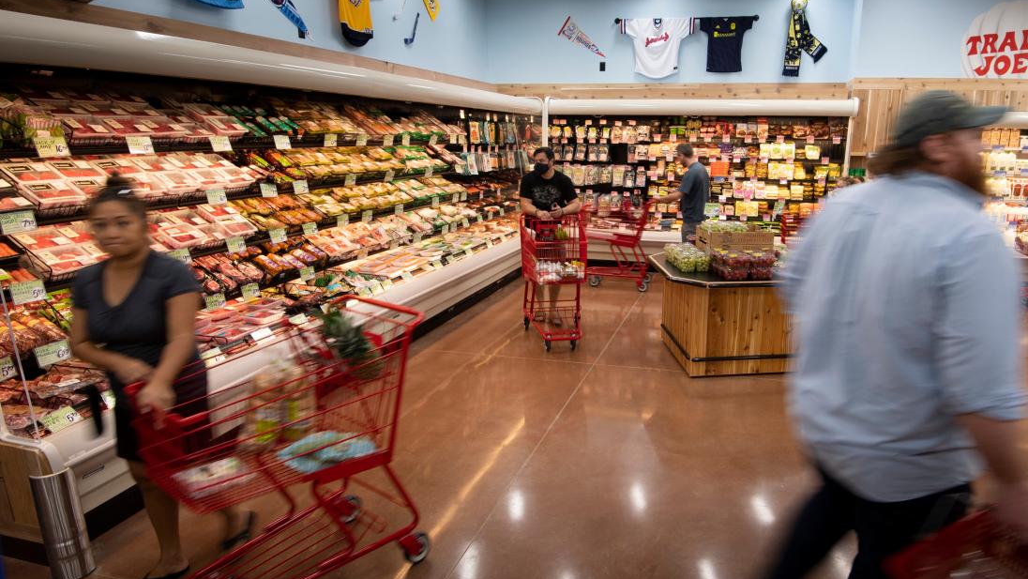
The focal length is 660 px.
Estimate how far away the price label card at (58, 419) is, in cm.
308.2
